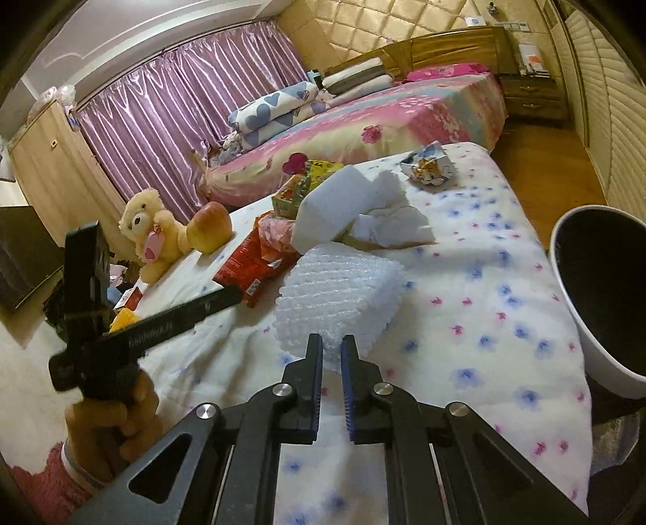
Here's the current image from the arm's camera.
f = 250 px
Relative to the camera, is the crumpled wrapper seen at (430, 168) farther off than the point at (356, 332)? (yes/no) yes
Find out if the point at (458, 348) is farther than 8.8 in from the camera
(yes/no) no
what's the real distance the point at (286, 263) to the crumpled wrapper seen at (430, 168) Straight line: 185 mm.
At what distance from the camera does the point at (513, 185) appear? It's 879 mm away.
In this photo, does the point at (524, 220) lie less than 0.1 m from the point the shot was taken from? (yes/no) no
